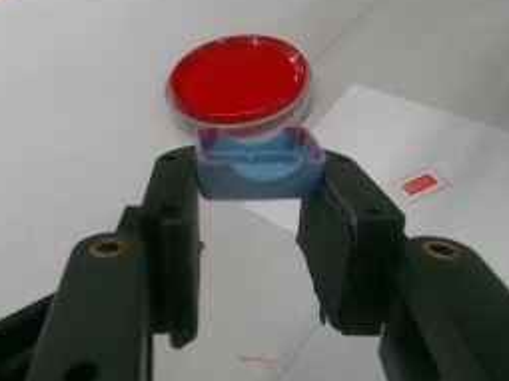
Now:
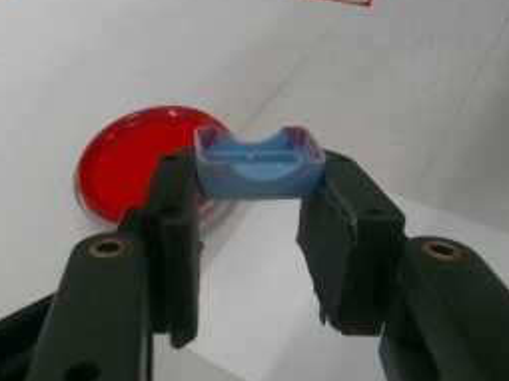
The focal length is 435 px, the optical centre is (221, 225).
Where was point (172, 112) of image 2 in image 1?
[255, 42]
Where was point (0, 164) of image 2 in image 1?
[95, 82]
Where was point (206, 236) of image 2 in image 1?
hidden
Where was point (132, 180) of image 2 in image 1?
[217, 91]
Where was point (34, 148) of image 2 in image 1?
[125, 71]
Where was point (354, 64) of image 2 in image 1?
[417, 12]
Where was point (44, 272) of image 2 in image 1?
[138, 162]
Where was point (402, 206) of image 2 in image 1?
[458, 122]
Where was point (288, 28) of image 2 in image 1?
out of view
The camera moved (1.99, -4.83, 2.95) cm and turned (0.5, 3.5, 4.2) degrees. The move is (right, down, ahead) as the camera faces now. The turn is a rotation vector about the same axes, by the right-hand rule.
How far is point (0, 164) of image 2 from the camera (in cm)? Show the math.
In image 1: (95, 82)
Lens distortion: small
Without the rotation = (95, 82) rotated by (-0.5, -3.5, -4.2) degrees = (56, 94)
Disparity in y = 94 − 164 = -70 px
Pixels from centre = 94 − 225 = -131 px
Depth = (focal length × move down − pixels from centre × move ahead) / disparity = (435 × (-4.83) − (-131) × 2.95) / (-70) = (-2101.05 − (-386.45)) / (-70) = -1714.6 / (-70) = 24.5 cm
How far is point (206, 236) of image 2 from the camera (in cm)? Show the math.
In image 1: hidden, so can't triangulate
Depth by eye ≈ 19.4 cm
